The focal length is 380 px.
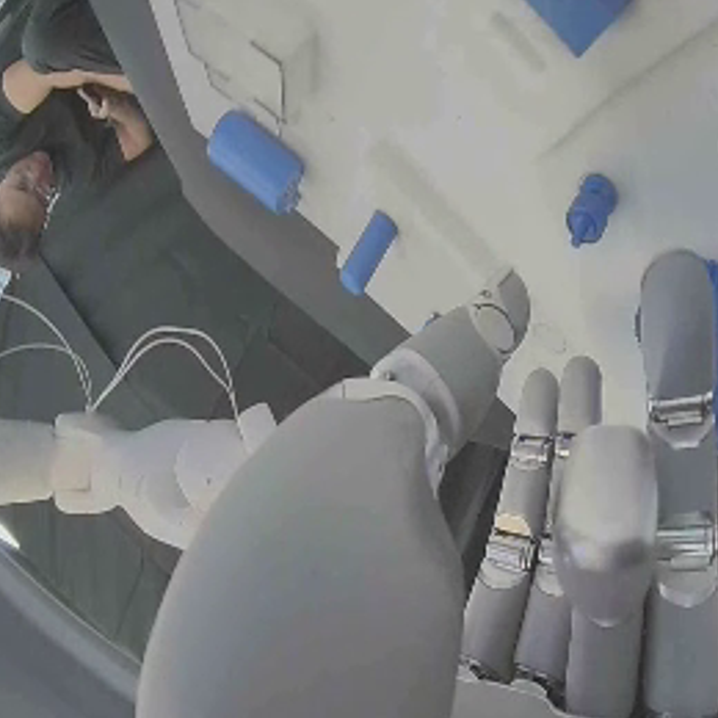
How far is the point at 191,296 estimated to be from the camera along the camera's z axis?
1323 millimetres

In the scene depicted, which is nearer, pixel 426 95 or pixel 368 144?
pixel 426 95

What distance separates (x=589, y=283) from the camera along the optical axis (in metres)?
0.145

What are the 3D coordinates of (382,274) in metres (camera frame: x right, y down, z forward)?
(0.016, -0.050, 0.276)

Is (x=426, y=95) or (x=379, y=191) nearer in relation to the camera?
(x=426, y=95)

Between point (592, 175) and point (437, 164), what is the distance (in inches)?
2.81

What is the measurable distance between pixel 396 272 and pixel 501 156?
128mm

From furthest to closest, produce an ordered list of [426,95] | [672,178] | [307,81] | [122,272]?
[122,272] → [307,81] → [426,95] → [672,178]

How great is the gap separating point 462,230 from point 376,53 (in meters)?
0.079

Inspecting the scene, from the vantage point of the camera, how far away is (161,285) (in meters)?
1.309

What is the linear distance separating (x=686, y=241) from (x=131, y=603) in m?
1.593

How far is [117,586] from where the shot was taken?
45.03 inches

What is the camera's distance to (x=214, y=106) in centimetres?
26.9

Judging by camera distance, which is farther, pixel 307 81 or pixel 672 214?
pixel 307 81

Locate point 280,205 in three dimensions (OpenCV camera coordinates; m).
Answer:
(-0.057, -0.087, 0.262)

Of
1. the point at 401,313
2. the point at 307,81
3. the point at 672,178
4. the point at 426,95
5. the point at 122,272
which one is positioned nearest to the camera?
the point at 672,178

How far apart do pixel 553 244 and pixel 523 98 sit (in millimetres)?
60

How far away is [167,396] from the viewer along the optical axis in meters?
1.211

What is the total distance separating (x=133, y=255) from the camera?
51.63 inches

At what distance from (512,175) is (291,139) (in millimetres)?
154

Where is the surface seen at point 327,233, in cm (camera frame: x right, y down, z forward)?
(-2.9, -8.8, 32.6)

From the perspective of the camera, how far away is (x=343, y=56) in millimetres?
147

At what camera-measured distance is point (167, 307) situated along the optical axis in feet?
4.250
